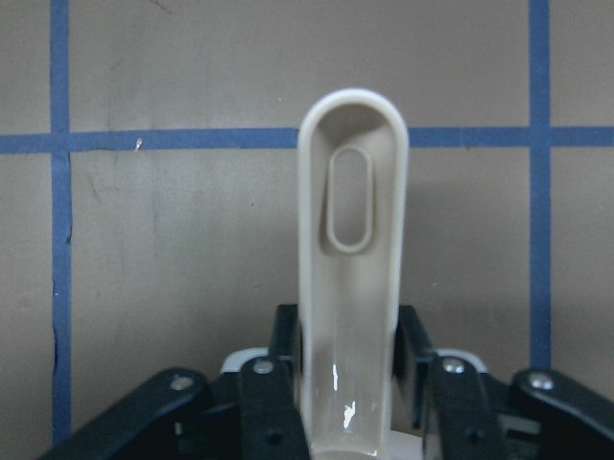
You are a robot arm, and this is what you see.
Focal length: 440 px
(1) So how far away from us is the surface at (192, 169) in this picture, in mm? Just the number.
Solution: 221
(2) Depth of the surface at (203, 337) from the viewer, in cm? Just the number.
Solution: 22.0
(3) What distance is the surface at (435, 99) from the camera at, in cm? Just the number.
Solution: 21.4
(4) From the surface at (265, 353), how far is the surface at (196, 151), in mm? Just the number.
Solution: 134
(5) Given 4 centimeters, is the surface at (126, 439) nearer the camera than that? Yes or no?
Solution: No.
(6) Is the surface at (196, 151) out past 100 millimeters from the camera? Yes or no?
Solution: Yes.
